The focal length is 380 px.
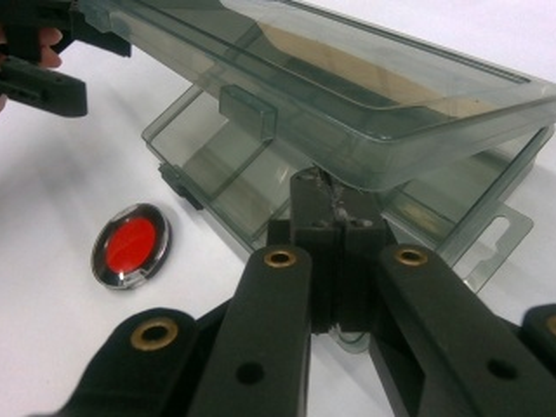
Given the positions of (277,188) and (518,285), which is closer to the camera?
(518,285)

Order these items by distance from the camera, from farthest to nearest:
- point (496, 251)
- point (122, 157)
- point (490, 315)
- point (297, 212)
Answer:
point (122, 157)
point (496, 251)
point (297, 212)
point (490, 315)

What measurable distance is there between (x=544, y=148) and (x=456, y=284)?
16.6 centimetres

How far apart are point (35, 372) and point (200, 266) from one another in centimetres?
13.0

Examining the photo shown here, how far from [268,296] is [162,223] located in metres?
0.20

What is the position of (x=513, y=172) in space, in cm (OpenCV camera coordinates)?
(9.9, -1.5, 15.3)

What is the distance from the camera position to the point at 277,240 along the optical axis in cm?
9.4

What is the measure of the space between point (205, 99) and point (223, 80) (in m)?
0.14

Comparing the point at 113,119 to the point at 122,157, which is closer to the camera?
the point at 122,157

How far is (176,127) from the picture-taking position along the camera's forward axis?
265 millimetres

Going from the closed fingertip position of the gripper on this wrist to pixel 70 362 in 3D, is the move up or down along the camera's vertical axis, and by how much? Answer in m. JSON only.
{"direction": "down", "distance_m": 0.089}

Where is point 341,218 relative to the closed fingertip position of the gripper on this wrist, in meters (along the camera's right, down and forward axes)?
(0.001, -0.006, -0.023)

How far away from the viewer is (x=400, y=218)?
0.20 metres

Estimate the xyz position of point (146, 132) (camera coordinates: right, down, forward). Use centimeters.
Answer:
(-8.7, -5.0, 25.4)

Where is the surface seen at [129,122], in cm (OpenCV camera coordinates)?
(-13.3, -7.7, 34.4)

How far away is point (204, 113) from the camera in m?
0.27

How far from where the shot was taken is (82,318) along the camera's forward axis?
10.04 inches

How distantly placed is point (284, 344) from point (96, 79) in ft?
1.42

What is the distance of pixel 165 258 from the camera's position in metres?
0.25

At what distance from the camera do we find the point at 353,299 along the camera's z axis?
87 millimetres

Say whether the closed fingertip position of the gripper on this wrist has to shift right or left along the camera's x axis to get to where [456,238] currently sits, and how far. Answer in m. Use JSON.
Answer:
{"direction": "right", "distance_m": 0.058}

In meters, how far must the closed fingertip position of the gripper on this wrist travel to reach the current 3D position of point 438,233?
0.10

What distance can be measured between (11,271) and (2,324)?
0.04m

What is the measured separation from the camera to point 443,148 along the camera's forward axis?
102 mm

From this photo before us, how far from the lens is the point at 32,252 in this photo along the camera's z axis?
12.16 inches

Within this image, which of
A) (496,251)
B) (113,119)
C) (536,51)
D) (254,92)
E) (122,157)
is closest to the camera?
(254,92)

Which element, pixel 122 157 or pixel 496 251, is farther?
pixel 122 157
